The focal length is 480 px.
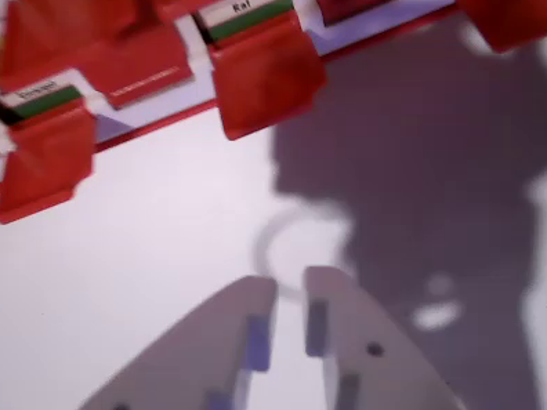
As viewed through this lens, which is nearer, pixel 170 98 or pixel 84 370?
pixel 170 98

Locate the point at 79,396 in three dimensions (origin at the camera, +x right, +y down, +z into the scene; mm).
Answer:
(-77, 76, 182)

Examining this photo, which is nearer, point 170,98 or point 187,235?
point 170,98

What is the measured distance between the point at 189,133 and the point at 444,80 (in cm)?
8.0

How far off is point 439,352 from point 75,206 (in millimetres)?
140

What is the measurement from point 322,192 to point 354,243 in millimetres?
21

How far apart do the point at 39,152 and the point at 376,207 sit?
0.344ft

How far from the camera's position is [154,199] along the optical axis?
161mm

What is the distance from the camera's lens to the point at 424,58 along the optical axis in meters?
0.15

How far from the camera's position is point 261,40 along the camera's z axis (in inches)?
5.15

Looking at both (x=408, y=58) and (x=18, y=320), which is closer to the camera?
(x=408, y=58)

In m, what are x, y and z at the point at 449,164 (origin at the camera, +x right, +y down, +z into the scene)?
(0.056, -0.013, 0.158)

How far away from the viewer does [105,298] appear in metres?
0.17

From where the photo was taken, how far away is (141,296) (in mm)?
170

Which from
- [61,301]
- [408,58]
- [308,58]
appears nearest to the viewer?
[308,58]

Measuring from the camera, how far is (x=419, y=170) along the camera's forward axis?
0.520 feet

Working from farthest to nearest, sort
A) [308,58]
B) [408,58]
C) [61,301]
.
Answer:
1. [61,301]
2. [408,58]
3. [308,58]

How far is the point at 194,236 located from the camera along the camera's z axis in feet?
0.54

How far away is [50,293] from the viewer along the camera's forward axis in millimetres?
170

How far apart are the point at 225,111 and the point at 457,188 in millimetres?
85

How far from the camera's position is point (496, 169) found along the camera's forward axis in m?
0.16

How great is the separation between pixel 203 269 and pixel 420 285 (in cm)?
7.6

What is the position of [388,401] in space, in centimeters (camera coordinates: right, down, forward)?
(1.6, 2.7, 6.5)
